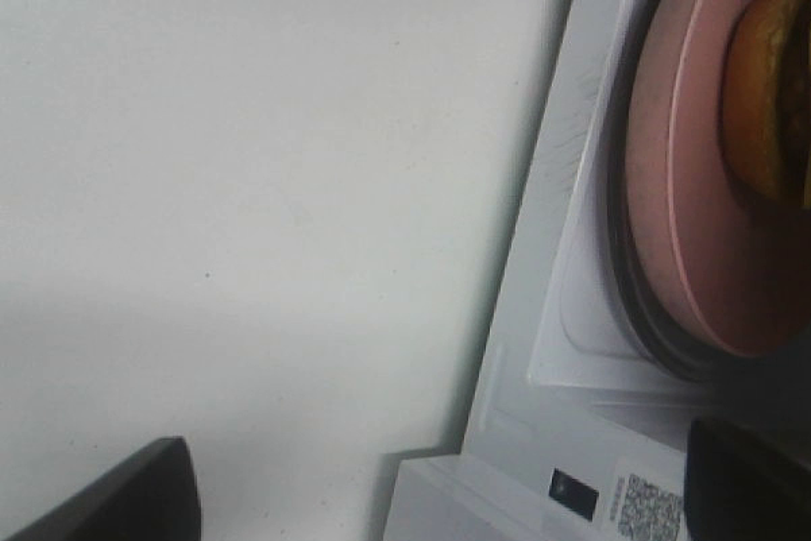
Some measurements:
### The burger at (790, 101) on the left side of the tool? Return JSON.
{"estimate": false}

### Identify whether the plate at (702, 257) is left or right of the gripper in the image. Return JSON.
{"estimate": "right"}

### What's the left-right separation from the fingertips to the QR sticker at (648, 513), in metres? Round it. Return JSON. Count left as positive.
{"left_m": -0.07}

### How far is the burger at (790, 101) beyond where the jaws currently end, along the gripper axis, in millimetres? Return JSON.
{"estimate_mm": 195}

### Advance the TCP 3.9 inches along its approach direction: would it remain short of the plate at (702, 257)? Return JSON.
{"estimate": true}

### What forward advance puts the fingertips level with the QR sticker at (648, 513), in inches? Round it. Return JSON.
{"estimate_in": 3}

